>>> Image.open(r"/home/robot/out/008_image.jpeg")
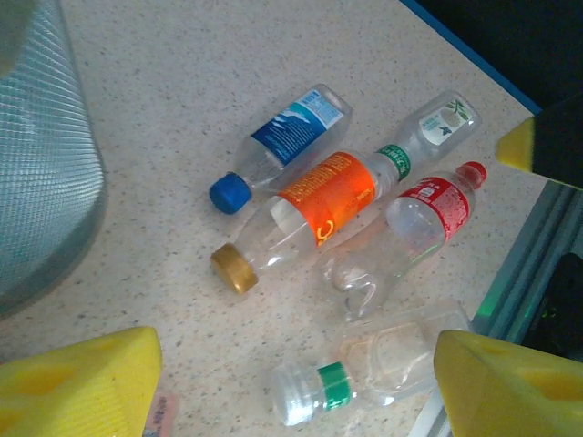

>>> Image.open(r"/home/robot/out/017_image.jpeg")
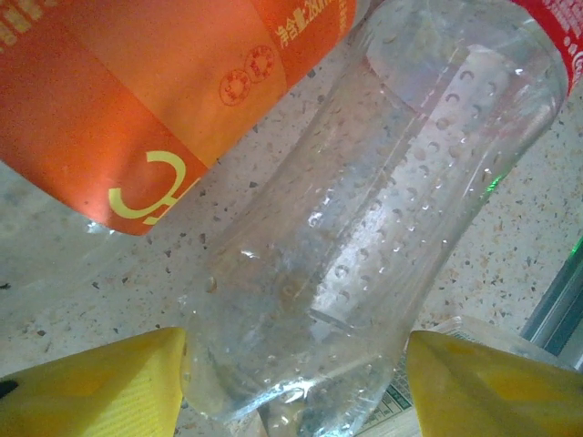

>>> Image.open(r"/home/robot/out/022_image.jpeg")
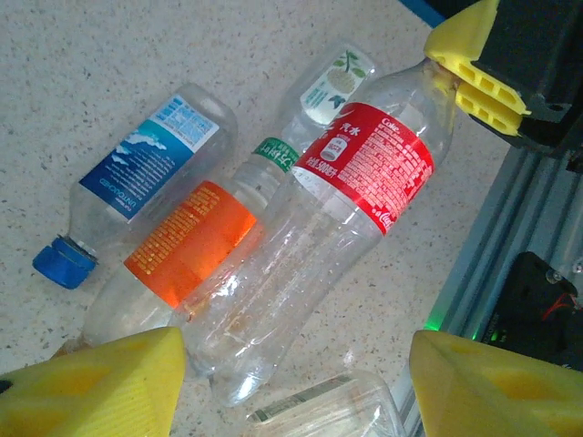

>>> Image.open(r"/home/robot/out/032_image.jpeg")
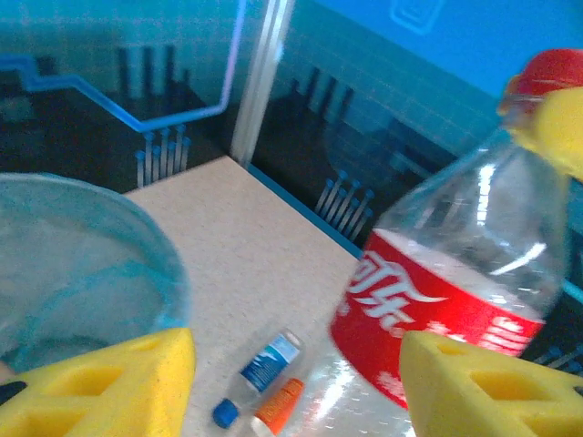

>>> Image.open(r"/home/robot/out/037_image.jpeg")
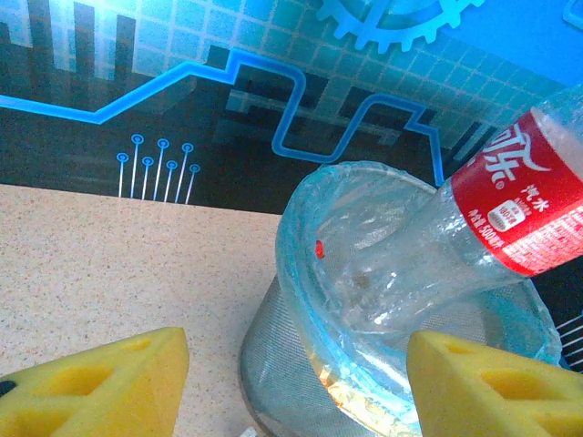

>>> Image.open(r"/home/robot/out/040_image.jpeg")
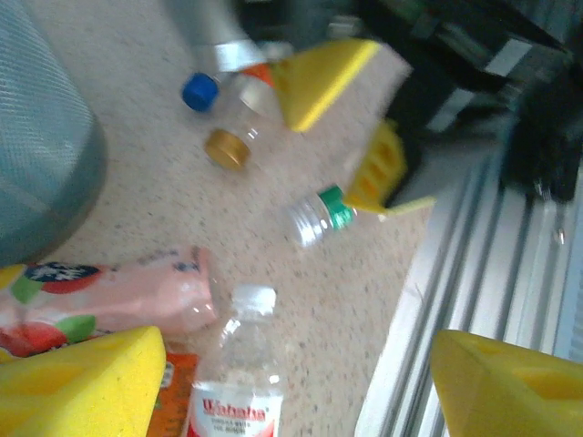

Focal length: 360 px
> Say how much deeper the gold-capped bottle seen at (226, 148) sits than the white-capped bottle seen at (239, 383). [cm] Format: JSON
{"estimate_cm": 7.8}
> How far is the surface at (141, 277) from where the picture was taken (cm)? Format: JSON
{"estimate_cm": 24.3}
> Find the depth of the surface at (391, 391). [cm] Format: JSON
{"estimate_cm": 28.2}
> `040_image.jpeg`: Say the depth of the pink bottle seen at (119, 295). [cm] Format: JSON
{"estimate_cm": 23.8}
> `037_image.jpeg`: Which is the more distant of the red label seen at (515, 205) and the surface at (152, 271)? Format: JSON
{"estimate": "surface at (152, 271)"}
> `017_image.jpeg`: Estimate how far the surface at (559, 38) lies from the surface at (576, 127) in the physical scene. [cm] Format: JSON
{"estimate_cm": 10.7}
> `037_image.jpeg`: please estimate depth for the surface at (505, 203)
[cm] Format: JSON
{"estimate_cm": 15.2}
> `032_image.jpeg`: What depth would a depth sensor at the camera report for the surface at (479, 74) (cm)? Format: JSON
{"estimate_cm": 54.5}
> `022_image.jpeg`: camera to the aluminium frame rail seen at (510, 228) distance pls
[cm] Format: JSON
{"estimate_cm": 36.8}
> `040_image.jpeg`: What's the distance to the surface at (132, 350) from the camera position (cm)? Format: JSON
{"estimate_cm": 7.8}
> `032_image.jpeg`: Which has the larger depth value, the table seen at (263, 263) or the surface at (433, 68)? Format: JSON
{"estimate": "table seen at (263, 263)"}
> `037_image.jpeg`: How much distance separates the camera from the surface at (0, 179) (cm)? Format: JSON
{"estimate_cm": 52.9}
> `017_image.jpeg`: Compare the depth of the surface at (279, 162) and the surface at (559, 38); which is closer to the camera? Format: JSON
{"estimate": "surface at (559, 38)"}
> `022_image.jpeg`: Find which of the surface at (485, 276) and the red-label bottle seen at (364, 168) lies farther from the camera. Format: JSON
{"estimate": "surface at (485, 276)"}
